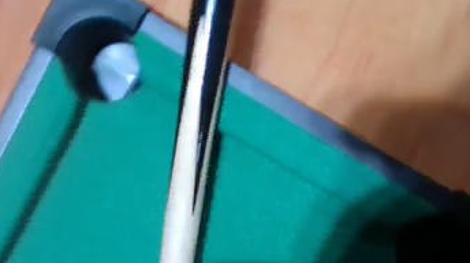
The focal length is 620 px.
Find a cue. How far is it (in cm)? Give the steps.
Position in the image: (204, 78)
Edges: (171, 179), (205, 183)
Size in the image = sqrt((205 - 171)^2 + (183 - 179)^2) = 34 px
Physical size ≈ 1.5 cm
Distance from the camera = focal length * physical size / size in the image = 620 * 1.5 / 34 = 27.4 cm
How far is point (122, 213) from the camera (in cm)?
29.4
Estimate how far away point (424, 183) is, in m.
0.272
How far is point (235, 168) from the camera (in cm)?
28.9
